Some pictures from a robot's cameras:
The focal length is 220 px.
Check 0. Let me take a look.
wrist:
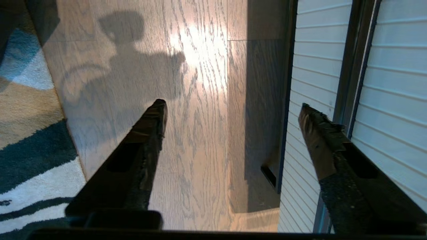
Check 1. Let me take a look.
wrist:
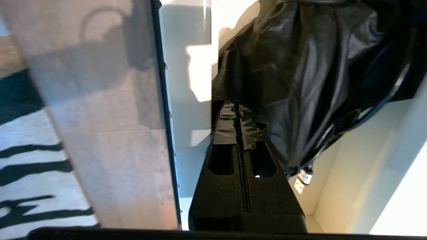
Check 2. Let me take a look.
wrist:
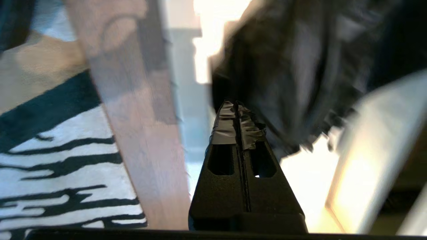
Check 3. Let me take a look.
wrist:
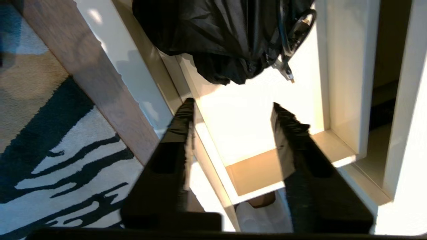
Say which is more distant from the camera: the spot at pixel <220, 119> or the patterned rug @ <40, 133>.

the patterned rug @ <40, 133>

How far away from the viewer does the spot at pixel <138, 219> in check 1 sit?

72 centimeters

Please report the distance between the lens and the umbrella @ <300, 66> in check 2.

15 centimeters

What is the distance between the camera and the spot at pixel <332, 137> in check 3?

35 centimeters

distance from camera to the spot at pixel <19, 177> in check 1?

57 centimeters

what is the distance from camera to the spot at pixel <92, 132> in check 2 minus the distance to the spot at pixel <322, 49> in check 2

43 centimeters

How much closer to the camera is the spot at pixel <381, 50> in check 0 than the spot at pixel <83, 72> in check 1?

26 centimeters

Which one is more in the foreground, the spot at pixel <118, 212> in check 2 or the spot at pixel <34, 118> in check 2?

the spot at pixel <34, 118> in check 2

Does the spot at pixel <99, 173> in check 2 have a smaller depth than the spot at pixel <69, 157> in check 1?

no

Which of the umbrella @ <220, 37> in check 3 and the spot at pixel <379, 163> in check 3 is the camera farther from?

the spot at pixel <379, 163> in check 3

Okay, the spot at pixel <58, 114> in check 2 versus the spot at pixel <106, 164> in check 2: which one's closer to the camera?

the spot at pixel <58, 114> in check 2

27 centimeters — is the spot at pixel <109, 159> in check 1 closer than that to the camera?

no

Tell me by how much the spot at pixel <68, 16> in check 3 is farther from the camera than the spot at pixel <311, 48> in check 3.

18 centimeters

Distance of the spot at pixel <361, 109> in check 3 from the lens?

27 centimeters

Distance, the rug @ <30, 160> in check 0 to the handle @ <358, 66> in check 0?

61 centimeters

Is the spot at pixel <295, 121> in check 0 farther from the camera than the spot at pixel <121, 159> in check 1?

no

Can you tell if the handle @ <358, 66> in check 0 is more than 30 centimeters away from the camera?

no

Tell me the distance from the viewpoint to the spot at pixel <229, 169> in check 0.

58 centimeters

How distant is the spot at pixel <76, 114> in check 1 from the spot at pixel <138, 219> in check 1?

41 centimeters

